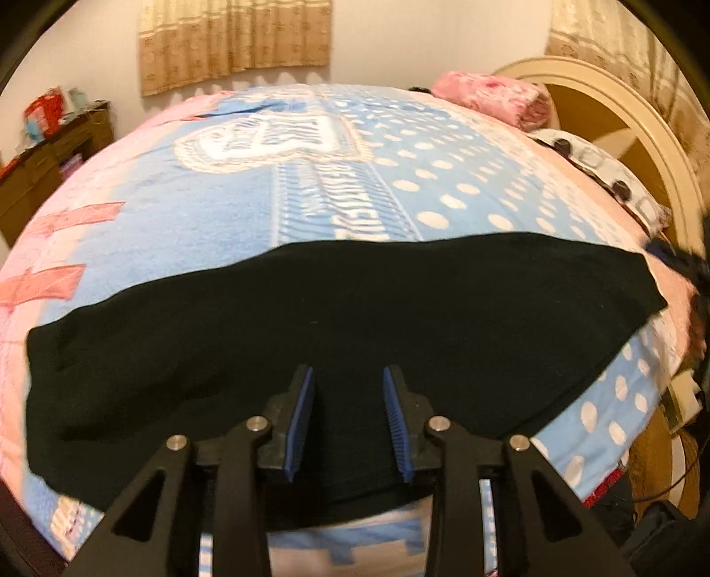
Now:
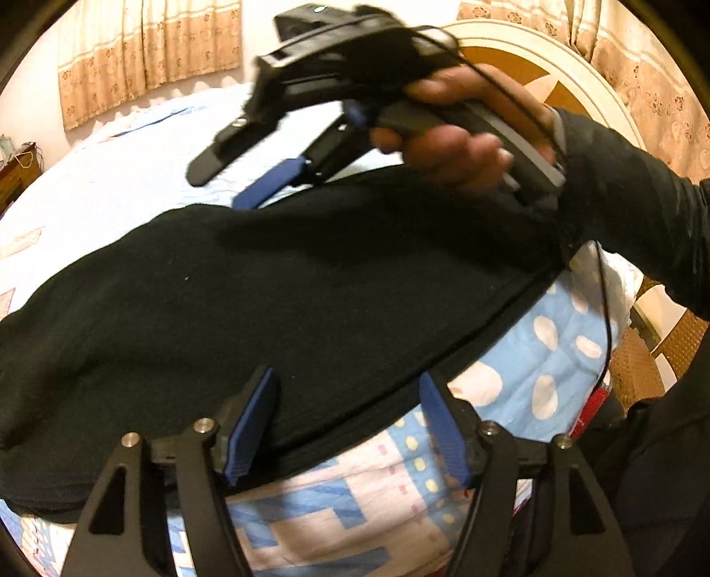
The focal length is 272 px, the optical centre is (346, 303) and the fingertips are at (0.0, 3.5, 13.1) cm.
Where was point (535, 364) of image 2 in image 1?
[574, 444]
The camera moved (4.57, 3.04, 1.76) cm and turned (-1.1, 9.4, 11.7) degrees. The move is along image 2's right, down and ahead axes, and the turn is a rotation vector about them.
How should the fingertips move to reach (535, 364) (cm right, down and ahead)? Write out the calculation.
Same point in image 1: (574, 444)
Lens distortion: too large to triangulate
Depth by eye ≈ 14.4 cm
Right of the camera ≈ 12.4 cm
Down from the camera ≈ 4.0 cm
Offset = (right, down, depth) - fingertips = (12.4, 4.0, 14.4) - (0.0, 3.5, 13.1) = (12.4, 0.5, 1.3) cm
Would the fingertips close on that exact spot? no
